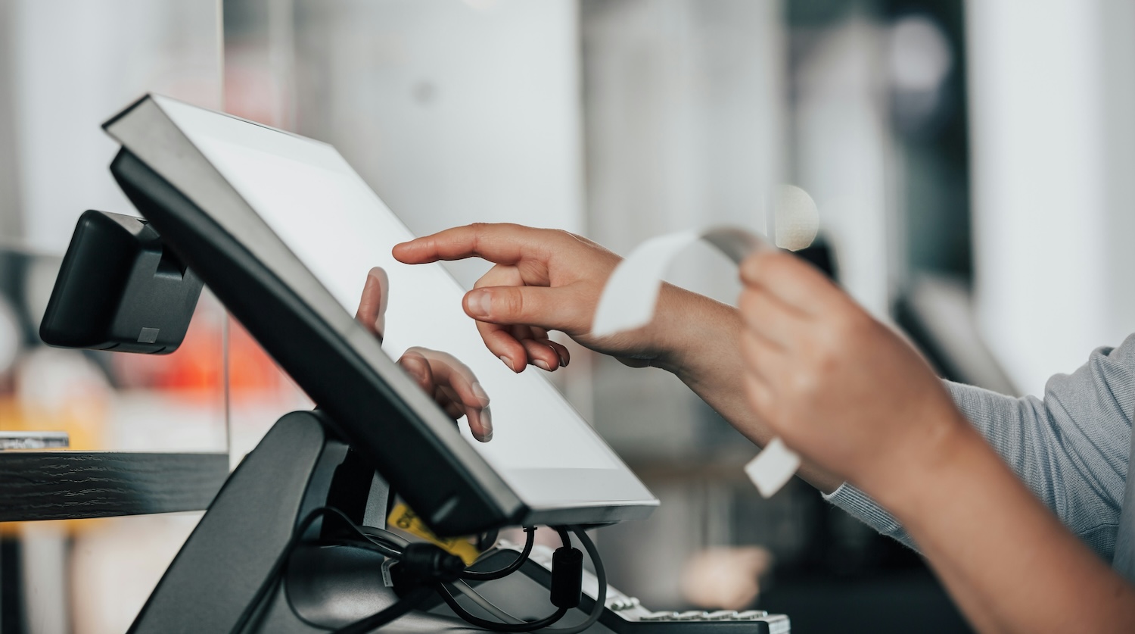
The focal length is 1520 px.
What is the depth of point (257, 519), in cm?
74.1
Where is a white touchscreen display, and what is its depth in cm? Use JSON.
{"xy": [413, 295], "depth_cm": 87.1}
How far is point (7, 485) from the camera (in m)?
0.835
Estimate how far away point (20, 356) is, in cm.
107.7
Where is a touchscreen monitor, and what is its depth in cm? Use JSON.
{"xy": [318, 286], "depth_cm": 70.3}
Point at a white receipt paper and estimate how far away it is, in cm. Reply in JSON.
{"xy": [644, 298], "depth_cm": 66.0}
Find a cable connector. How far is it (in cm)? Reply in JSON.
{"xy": [426, 566], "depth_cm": 73.6}
